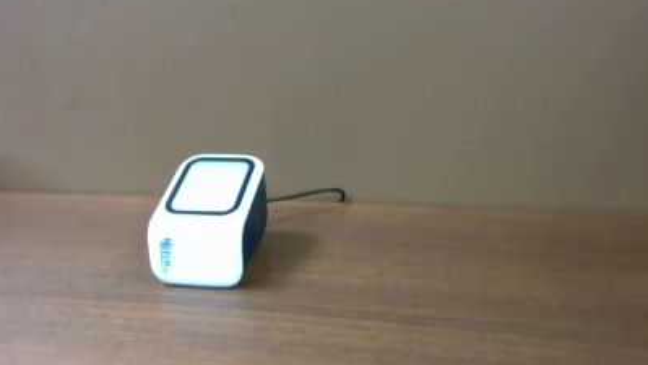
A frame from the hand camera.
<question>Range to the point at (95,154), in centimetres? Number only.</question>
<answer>69.5</answer>
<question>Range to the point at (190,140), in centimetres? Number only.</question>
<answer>66.0</answer>
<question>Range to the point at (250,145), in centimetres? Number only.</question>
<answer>64.7</answer>
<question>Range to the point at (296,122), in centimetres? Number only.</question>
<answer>62.4</answer>
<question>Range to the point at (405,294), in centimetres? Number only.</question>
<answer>45.5</answer>
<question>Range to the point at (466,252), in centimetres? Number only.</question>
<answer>51.6</answer>
